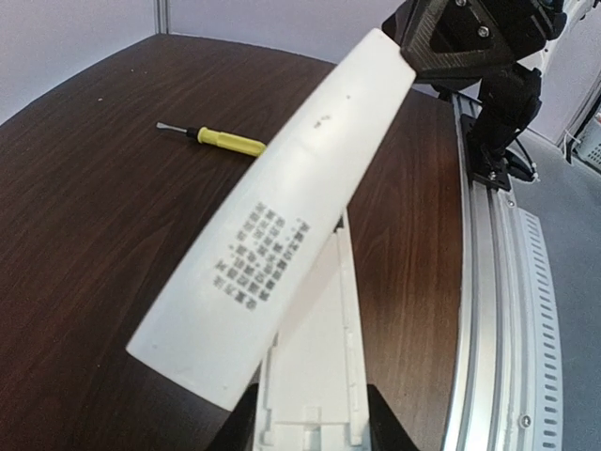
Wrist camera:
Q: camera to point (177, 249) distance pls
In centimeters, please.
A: I'd say 25.1 centimeters.
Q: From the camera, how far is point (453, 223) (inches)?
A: About 12.6 inches from the camera.
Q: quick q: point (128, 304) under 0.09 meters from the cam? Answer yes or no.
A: No
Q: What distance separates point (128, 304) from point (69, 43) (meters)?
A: It comes to 0.593 meters.
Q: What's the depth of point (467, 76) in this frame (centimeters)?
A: Approximately 13.3 centimeters.
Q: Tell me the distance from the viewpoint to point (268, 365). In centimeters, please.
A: Its depth is about 7.9 centimeters.
